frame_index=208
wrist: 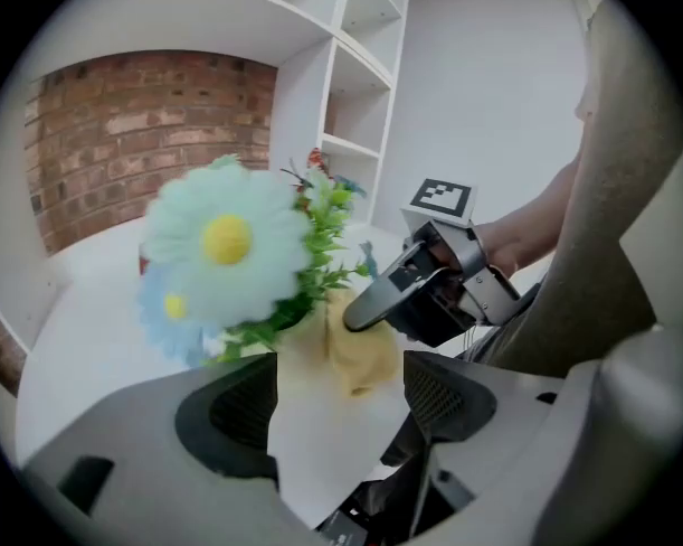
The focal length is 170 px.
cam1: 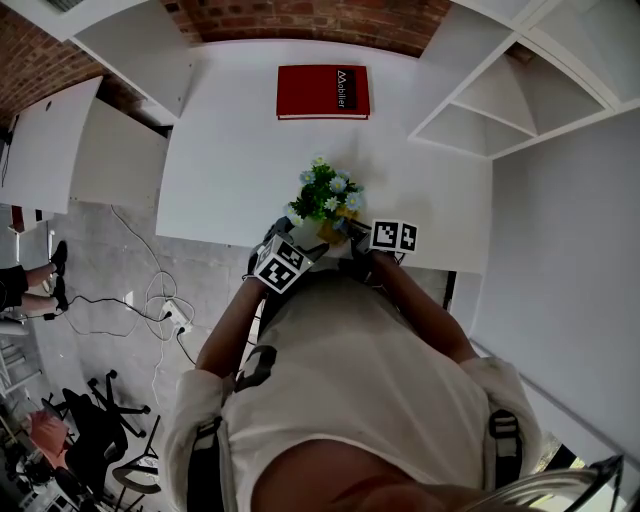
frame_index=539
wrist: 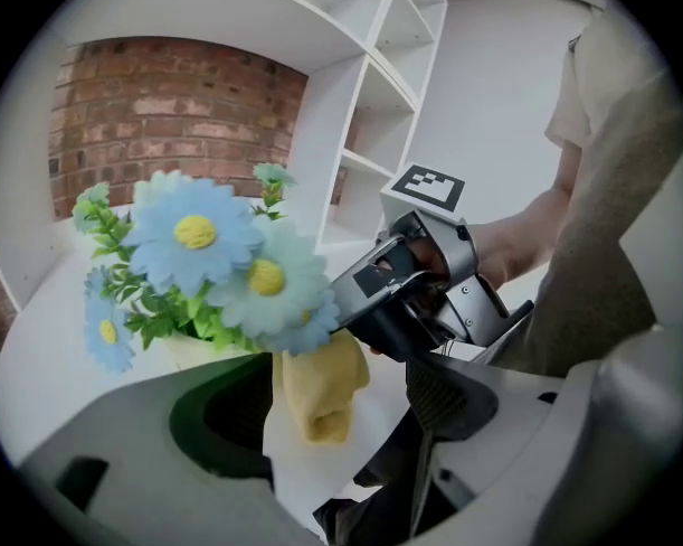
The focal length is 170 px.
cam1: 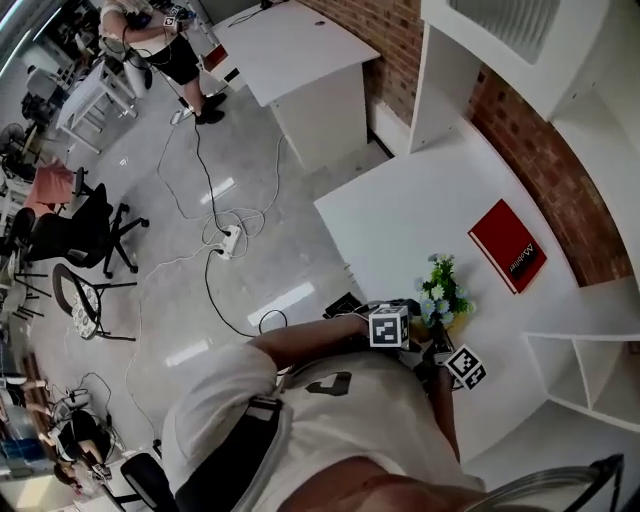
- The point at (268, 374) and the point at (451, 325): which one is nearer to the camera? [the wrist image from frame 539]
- the point at (268, 374)
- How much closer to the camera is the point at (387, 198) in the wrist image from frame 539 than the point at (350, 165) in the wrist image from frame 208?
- 0.45 meters
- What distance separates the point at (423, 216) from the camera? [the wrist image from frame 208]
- 0.14 meters
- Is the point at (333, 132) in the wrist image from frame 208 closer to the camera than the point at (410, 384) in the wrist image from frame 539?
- nope
